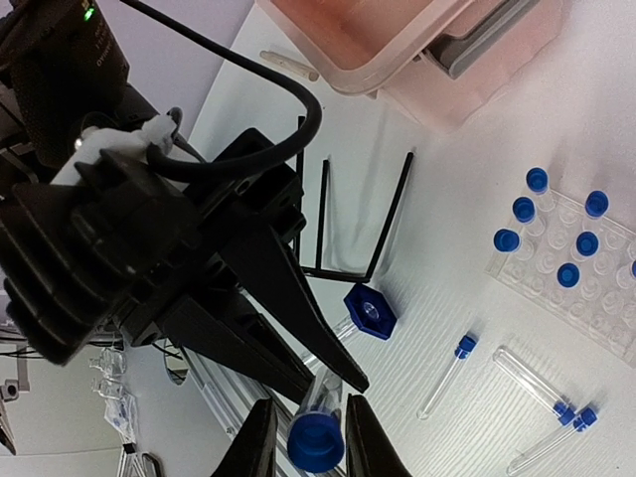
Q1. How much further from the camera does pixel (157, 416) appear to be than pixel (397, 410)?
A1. 31.0 centimetres.

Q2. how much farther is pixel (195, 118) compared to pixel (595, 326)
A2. 45.7 centimetres.

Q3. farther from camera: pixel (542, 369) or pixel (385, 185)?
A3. Pixel (385, 185).

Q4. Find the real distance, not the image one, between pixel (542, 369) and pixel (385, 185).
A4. 21.9 centimetres.

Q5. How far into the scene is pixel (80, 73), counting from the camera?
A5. 10.1 centimetres.

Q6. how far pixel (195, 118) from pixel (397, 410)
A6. 62.4 centimetres.

